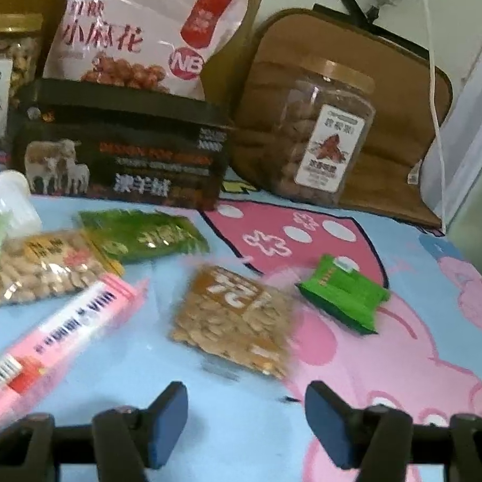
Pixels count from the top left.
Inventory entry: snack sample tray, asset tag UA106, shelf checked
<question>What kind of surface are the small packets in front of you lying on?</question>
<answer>They are lying on a light blue surface printed with pink cartoon designs.</answer>
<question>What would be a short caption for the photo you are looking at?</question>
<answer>Assorted snacks before a robot gripper</answer>
<question>Planning a pinch grasp: is the small green packet at pixel (344,294) narrower than the 0.14 m finger gap? Return a boolean.</question>
<answer>True</answer>
<question>distance between the dark green packet at pixel (146,235) and the white cup at pixel (10,198)? [meters]</question>
<answer>Approx. 0.106 m.</answer>
<question>Could you check which is nearer to the camera, the black box at pixel (120,155) or the long pink box at pixel (50,347)?</question>
<answer>The long pink box.</answer>
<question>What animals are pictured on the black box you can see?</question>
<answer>The black box shows a picture of sheep.</answer>
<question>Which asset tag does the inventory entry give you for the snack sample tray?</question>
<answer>The asset tag is UA106.</answer>
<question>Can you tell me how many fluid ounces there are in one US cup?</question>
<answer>There are 8 US fluid ounces in one US cup.</answer>
